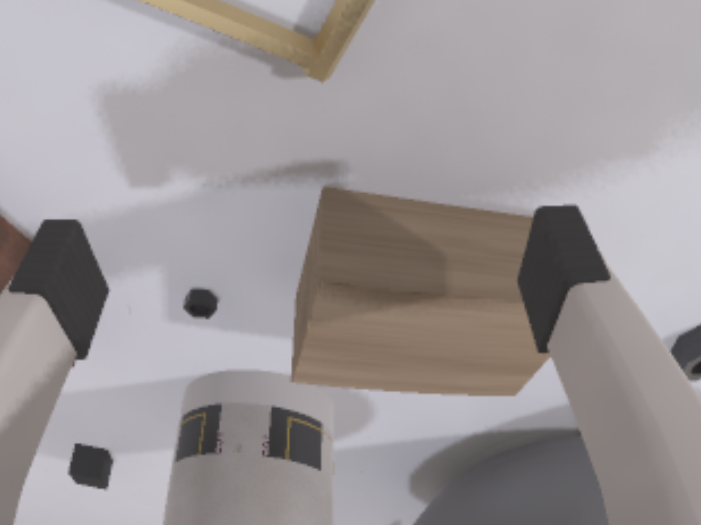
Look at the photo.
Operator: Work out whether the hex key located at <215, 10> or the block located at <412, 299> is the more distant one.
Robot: The block.
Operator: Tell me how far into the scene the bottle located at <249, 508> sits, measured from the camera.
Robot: 7.1 inches.
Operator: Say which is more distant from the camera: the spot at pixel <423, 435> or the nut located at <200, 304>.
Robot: The spot at pixel <423, 435>.
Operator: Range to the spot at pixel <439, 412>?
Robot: 9.8 inches.
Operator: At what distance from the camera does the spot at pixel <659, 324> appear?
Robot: 8.1 inches.
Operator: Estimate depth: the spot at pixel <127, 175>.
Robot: 5.6 inches.
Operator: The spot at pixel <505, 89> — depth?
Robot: 4.9 inches.
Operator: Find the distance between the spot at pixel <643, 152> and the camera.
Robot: 5.5 inches.
